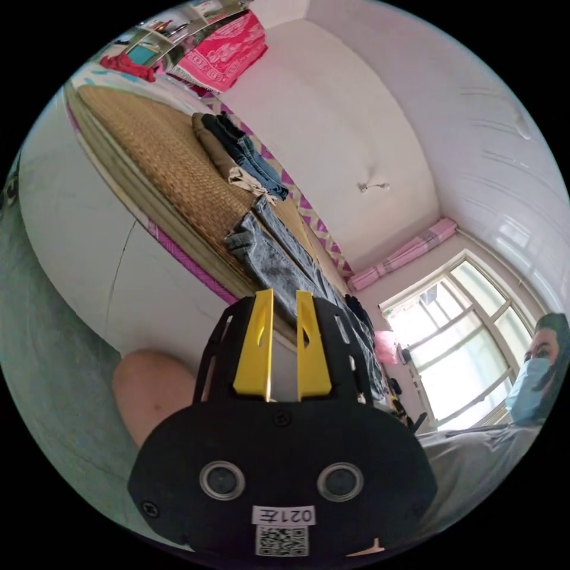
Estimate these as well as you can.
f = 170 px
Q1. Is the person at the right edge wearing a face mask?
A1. Yes, a light blue one.

Q2. Along the viewing direction, how far away is the jeans near 266,255?
A2. 0.43m.

Q3. whats closer to the camera pixel 309,257 or pixel 226,173
A3. Pixel 226,173.

Q4. Find the real distance, not the image one, between pixel 274,192 and the jeans near 266,255.
A4. 0.66m.

Q5. Does the gap between the lens and pixel 237,145 exceed 0.2m?
A5. Yep.

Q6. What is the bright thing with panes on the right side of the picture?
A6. A window.

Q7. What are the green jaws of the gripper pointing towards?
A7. The jaws are yellow, not green; they point towards the bed with clothes on it.

